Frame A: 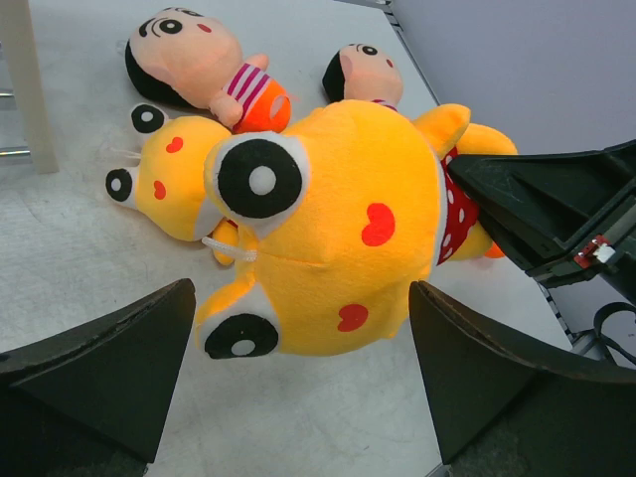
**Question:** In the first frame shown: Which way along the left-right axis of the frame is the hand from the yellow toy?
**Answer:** right

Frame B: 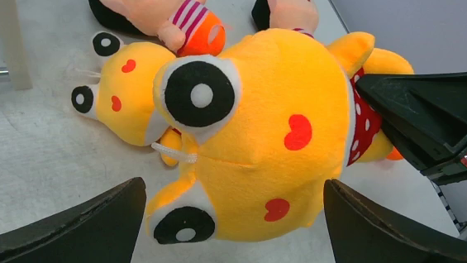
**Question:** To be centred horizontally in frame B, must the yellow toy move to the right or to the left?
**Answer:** right

